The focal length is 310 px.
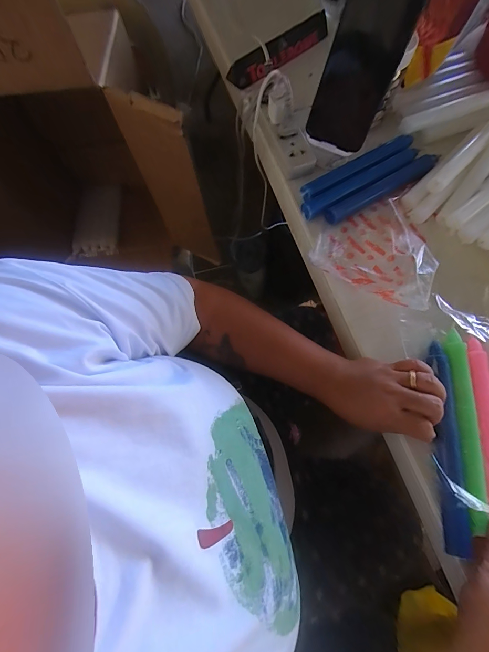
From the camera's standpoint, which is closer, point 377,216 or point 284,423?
point 377,216

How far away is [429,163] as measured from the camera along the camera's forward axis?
1.434 feet

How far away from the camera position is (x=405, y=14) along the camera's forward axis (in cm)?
31.2

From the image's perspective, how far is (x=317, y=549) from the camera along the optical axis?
1.376ft

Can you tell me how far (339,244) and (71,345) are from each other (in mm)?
329

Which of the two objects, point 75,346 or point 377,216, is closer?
point 75,346

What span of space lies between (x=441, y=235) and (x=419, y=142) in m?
0.17

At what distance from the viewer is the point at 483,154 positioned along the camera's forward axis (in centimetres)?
42.1

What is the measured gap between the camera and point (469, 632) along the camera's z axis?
0.775ft

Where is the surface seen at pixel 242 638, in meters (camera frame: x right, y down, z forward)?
(-0.001, 0.191, 0.193)

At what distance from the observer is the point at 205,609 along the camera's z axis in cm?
18.9

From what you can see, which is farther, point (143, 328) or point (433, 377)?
point (433, 377)

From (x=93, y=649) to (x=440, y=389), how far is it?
31.4 cm

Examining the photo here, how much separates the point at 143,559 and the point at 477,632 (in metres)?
0.26

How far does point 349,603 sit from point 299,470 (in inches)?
6.89

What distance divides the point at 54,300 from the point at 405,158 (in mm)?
484

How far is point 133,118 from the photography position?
18.53 inches

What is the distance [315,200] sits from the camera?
40.5 centimetres

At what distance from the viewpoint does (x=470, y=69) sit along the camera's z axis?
49.2 centimetres

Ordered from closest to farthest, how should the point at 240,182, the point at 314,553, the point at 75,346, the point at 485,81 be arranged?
the point at 75,346 → the point at 314,553 → the point at 485,81 → the point at 240,182

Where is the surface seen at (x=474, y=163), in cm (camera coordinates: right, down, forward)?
(32.7, -23.1, 41.9)

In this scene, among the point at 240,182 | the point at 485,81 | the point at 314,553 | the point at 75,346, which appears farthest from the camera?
the point at 240,182

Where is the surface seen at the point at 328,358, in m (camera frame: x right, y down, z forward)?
(0.097, 0.037, 0.351)
